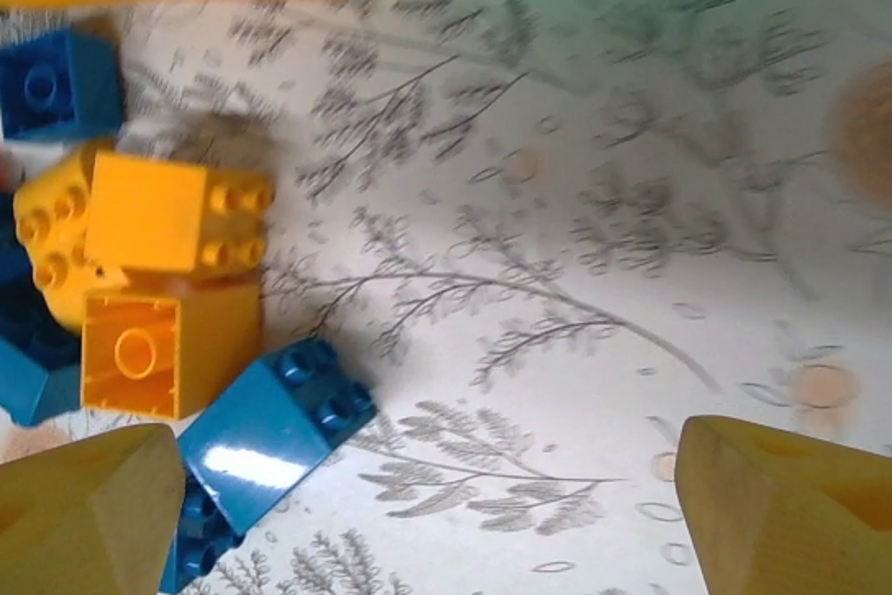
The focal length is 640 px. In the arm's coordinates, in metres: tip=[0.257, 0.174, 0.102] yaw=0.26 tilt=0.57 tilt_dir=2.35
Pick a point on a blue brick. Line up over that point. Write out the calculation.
Blue brick: at (277, 420)
Going straight down, the gripper lands at: (524, 347)
Gap right in the image ≈ -0.059 m
Gap up in the image ≈ -0.015 m
Image right, in the arm's axes = (cos(yaw), sin(yaw)) = (cos(0.26), sin(0.26)) = (0.966, 0.257)
Image up, in the arm's axes = (-sin(yaw), cos(yaw)) = (-0.257, 0.966)
Move = gap right × image right + gap up × image up = -0.059 × (0.966, 0.257) + (-0.015) × (-0.257, 0.966) = (-0.053, -0.030) m
Target = tip + move = (0.257, 0.174) + (-0.053, -0.030) = (0.204, 0.144) m
Distance to move = √((-0.053)² + (-0.030)²) = 0.061 m
Already lined up (within 0.02 m)? 0.061 ≥ 0.02, so no
